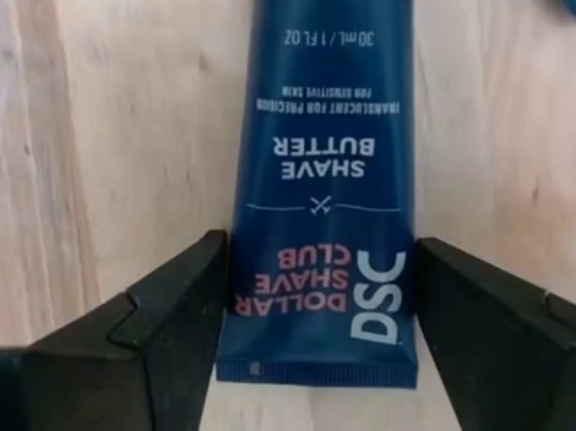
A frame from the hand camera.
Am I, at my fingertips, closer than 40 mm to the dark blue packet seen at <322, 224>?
yes
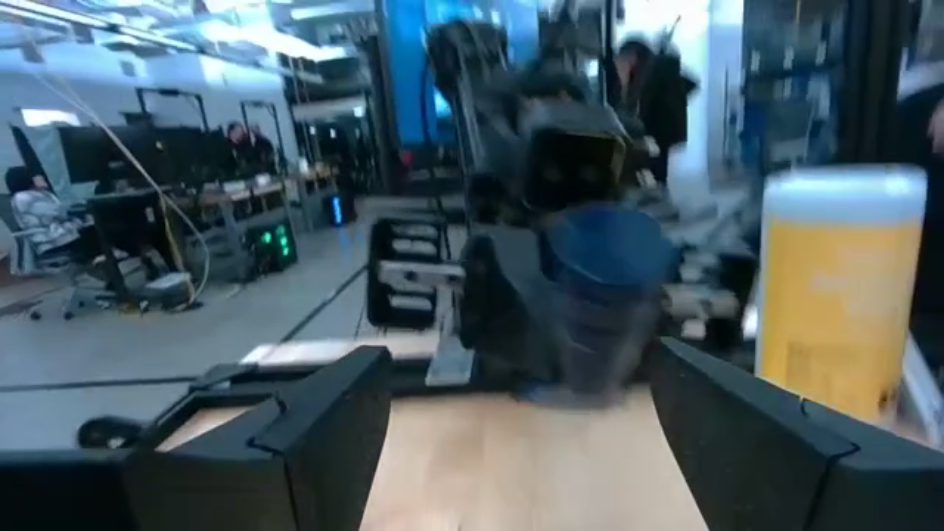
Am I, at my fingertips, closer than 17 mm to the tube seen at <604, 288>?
no
